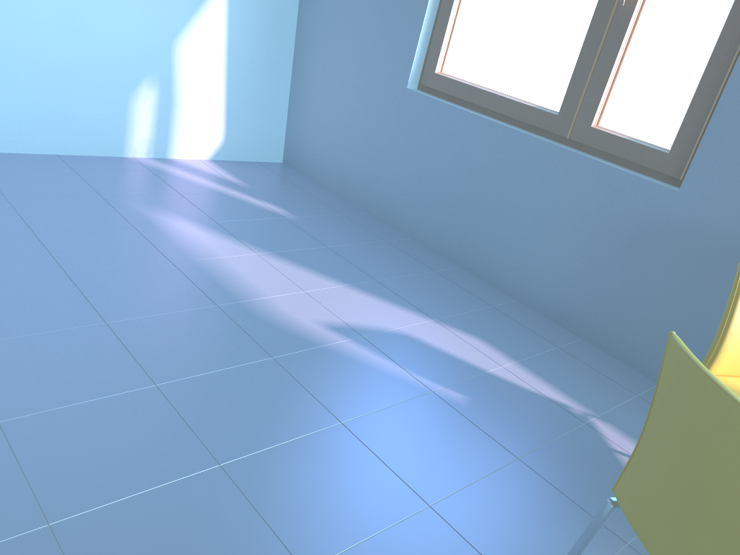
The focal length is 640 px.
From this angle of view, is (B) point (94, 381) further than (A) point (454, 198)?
No

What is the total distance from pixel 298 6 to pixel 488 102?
153 cm

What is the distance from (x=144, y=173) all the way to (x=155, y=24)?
0.77 metres

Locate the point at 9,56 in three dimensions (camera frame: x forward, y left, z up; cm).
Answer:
(294, 166, 102)

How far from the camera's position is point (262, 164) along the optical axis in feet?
13.1

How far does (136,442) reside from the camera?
1.55 metres

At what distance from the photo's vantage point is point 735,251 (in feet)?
7.41

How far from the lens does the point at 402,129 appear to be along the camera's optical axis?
11.0 ft

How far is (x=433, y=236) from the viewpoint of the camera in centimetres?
327

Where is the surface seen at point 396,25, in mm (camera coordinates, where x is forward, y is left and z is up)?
(3299, -136, 1296)

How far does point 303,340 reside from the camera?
85.5 inches

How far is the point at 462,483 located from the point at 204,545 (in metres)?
0.69

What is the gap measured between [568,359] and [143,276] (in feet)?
5.40

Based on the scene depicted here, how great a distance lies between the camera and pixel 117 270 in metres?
2.31

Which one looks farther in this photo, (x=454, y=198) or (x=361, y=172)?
(x=361, y=172)

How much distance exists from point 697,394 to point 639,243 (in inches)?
63.6

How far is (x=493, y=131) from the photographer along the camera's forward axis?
2936 mm

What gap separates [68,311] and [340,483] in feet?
3.40

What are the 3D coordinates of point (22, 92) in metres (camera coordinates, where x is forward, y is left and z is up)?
(3.04, 1.65, 0.88)

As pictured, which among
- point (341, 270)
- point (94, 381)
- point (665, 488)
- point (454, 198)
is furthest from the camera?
point (454, 198)

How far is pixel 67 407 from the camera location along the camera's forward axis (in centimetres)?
161

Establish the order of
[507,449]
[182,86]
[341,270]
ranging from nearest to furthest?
[507,449] < [341,270] < [182,86]

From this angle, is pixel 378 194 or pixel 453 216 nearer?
pixel 453 216
